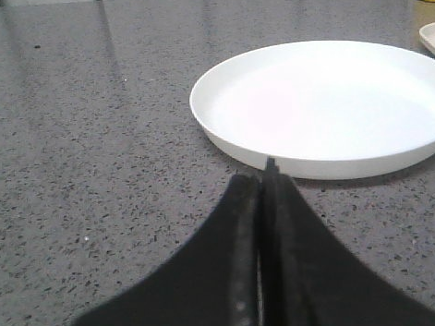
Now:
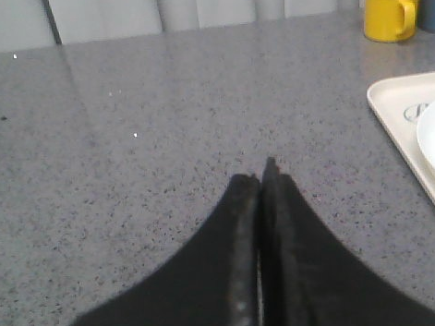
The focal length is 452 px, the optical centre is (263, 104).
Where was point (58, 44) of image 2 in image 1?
[98, 0]
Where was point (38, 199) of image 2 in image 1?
[62, 103]
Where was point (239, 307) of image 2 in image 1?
on the gripper
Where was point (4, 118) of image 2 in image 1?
[38, 48]
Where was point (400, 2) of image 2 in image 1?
out of view
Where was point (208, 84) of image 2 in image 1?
[246, 29]
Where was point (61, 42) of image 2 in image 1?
out of view
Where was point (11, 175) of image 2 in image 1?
[38, 86]
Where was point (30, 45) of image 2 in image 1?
[71, 1]
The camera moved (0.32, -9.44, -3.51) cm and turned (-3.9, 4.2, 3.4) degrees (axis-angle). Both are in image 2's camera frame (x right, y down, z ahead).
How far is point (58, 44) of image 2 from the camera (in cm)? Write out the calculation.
Match in image 1: (98, 0)
Lens distortion: small
With the camera's turn undone = (98, 0) rotated by (3.9, -4.2, -3.4) degrees = (49, -25)
Shift in y = -25 - 44 = -69 px
Pixels from centre = -25 - 104 = -129 px
Depth = (focal length * move down - pixels from centre * move ahead) / shift = (452 * (-9.44) - (-129) * (-3.51)) / (-69) = (-4266.88 - 452.79) / (-69) = -4719.67 / (-69) = 68.4 cm
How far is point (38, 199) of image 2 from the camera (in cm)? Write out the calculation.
Match in image 1: (62, 103)
Lens distortion: small
With the camera's turn undone = (62, 103) rotated by (3.9, -4.2, -3.4) degrees = (20, 85)
Shift in y = 85 - 199 = -114 px
Pixels from centre = 85 - 104 = -19 px
Depth = (focal length * move down - pixels from centre * move ahead) / shift = (452 * (-9.44) - (-19) * (-3.51)) / (-114) = (-4266.88 - 66.69) / (-114) = -4333.57 / (-114) = 38.0 cm
